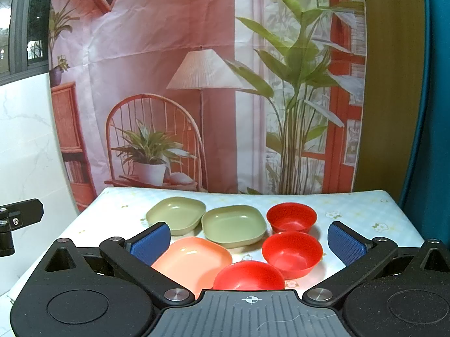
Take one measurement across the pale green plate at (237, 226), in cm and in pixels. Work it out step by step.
Real size: about 15.0 cm
Opposite edges: (203, 230), (265, 222)
Size in pixels = sqrt((265 - 203)^2 + (230 - 222)^2) = 63 px
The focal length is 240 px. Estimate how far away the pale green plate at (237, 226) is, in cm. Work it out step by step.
Depth = focal length * real size / size in pixels = 240 * 15.0 / 63 = 57.1 cm
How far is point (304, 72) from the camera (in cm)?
66.0
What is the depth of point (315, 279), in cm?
42.3
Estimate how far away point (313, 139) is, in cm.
73.2
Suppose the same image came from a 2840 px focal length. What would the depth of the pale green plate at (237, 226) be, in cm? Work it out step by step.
Depth = focal length * real size / size in pixels = 2840 * 15.0 / 63 = 676.2 cm
